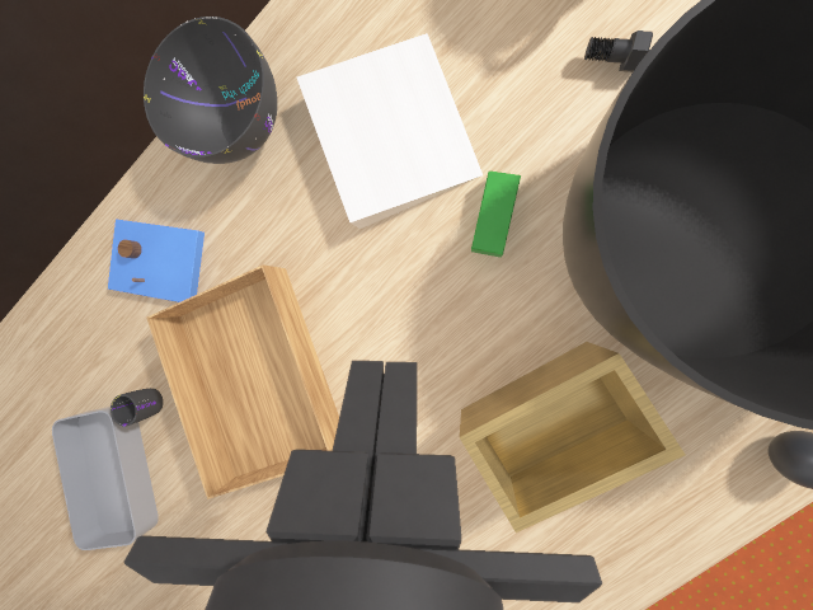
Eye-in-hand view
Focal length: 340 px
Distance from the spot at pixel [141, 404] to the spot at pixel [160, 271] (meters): 0.140
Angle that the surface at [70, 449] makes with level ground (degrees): 90
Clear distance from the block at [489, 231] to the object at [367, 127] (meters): 0.005
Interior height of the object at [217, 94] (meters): 0.056
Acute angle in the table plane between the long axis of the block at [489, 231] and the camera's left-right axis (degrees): 78
